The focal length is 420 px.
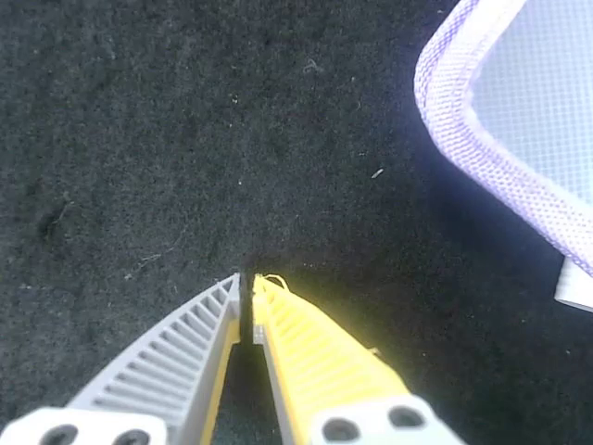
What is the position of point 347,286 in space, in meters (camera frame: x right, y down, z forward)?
(0.021, 0.023, 0.143)

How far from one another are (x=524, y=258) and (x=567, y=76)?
0.065 meters

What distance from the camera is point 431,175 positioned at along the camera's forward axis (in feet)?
0.469

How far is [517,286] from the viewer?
0.473ft

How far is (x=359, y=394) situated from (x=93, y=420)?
0.158 feet

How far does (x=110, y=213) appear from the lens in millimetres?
143

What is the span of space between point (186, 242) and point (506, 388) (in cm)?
11.8

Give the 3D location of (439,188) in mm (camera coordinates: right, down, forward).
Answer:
(52, -9, 143)

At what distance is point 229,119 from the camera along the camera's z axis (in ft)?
0.477

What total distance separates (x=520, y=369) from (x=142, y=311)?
5.07 inches

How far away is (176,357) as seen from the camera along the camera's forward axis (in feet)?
0.311

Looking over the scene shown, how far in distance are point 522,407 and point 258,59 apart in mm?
148

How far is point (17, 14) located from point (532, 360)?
0.211m

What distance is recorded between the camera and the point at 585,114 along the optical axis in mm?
145

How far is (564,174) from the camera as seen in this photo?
14.4 cm

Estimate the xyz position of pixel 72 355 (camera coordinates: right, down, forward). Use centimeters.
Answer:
(-7.1, 4.6, 14.1)

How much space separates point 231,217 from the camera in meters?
0.143

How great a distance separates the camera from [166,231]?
144 mm
